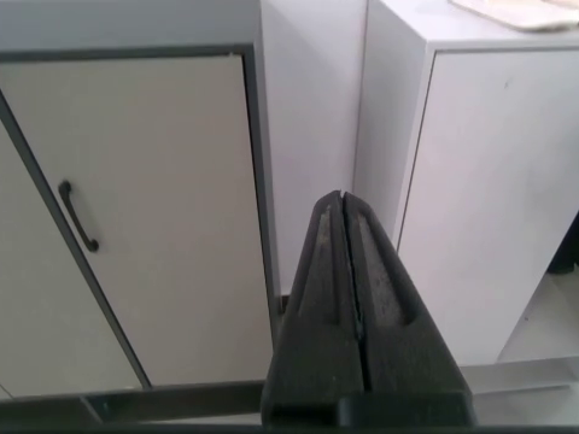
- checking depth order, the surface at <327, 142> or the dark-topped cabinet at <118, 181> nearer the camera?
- the dark-topped cabinet at <118, 181>
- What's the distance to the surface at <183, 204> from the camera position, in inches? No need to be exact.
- 17 inches
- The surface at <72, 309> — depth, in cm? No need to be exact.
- 52 centimetres
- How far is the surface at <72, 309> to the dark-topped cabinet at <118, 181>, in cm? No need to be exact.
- 23 centimetres
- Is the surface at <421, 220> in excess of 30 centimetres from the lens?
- yes
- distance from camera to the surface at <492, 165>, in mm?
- 409 millimetres
